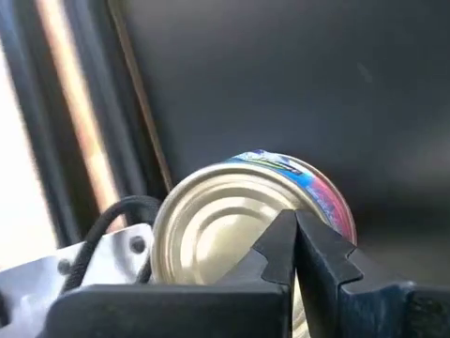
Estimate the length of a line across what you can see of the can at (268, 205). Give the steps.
Real span ≈ 7.4 cm
Edges: (155, 238), (335, 187)
Apparent span = sqrt((335 - 155)^2 + (238 - 187)^2) = 187 px
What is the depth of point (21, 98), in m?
0.19
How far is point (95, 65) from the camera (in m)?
0.18
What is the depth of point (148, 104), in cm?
18.3
